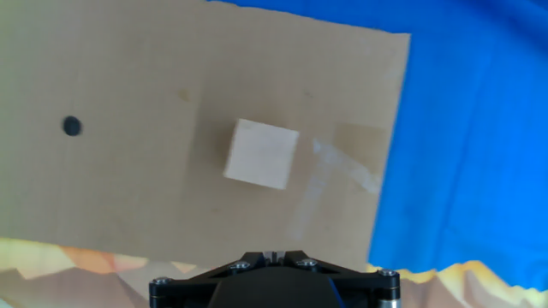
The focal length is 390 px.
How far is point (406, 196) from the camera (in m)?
0.449
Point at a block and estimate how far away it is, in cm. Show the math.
Location: (263, 142)
Endpoints: (231, 147), (291, 161)
Size in the image = sqrt((291 - 231)**2 + (161 - 147)**2) = 62 px
Actual size ~ 5.9 cm
Distance from the camera = focal length * actual size / size in the image = 390 * 5.9 / 62 = 37.1 cm
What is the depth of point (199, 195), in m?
0.432
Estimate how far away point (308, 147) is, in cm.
43.4
